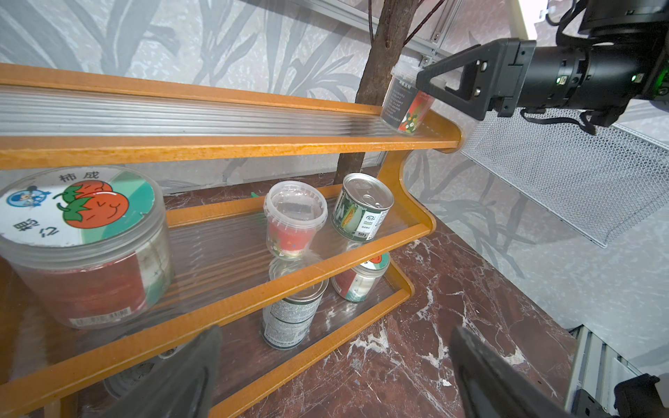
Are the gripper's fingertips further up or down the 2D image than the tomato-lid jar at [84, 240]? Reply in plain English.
The gripper's fingertips are further down in the 2D image.
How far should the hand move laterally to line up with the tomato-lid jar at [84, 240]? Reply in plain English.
Compared with the fingertips, the tomato-lid jar at [84, 240] sits off to the side by 14.6 cm to the left.
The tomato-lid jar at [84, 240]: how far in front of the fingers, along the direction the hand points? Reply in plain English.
Only counting the approach direction, the tomato-lid jar at [84, 240] is forward of the fingertip plane by 5.2 cm.
